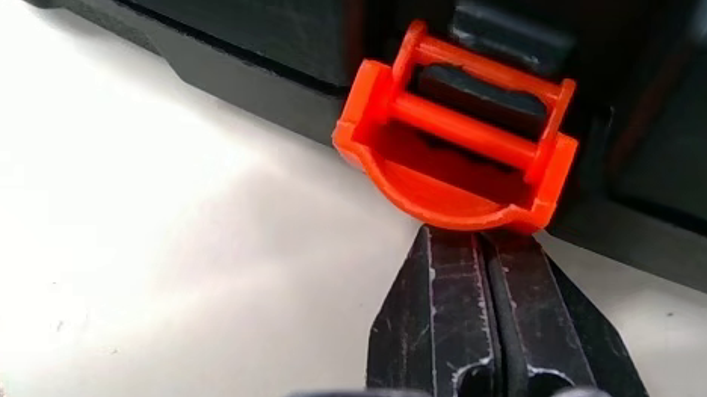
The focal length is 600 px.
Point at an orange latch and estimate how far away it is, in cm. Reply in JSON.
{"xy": [460, 133], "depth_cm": 7.2}
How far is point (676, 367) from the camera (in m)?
0.102
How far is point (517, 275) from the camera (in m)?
0.075
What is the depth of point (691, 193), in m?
0.073
